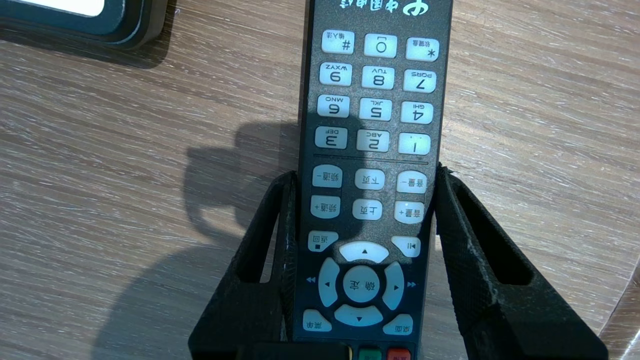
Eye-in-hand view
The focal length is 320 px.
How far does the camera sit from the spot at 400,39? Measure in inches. About 4 inches.
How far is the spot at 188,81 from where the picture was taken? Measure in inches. About 5 inches.
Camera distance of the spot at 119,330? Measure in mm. About 136 millimetres.
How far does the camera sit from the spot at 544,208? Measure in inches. About 5 inches.
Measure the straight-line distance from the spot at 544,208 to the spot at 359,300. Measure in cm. About 9 centimetres.
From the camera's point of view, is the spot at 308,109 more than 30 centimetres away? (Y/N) N.
